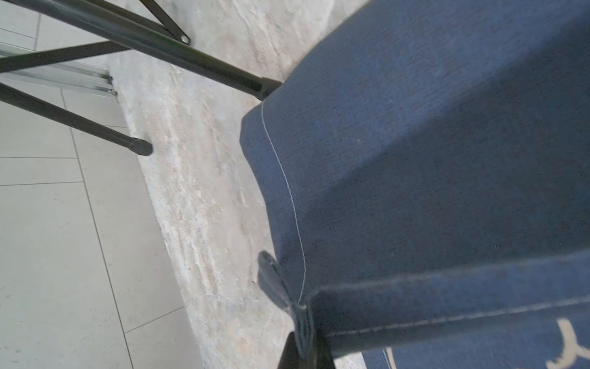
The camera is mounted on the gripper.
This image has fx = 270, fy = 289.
1. is the surface at column 109, row 350 nearer to camera compared to the surface at column 532, row 26
Reply YES or NO.
NO
2. At what distance from the camera does the surface at column 69, row 291 appear (millimeters)? Roughly is fine. Just the number.
333
3. In terms of distance from the camera, does the surface at column 9, row 360 exceed the surface at column 547, row 22? Reply YES or NO.
YES
4. How far is the surface at column 532, row 26 located from the surface at column 400, row 109 (millimeters)? Roughly is fine. Just the number.
59
5. Which one is less deep in the scene, the surface at column 52, row 189 or the surface at column 400, row 109?
surface at column 400, row 109
6. Please determine how far apart the surface at column 52, row 189 and the surface at column 547, row 22 are. I need it in millimeters. Roughly is fine. Just the number.
490
7. Estimate, in the real 3D scene, the distance from the surface at column 109, row 350 to the surface at column 9, row 360. I need it in millimeters. Roughly is fine. Just the number.
82
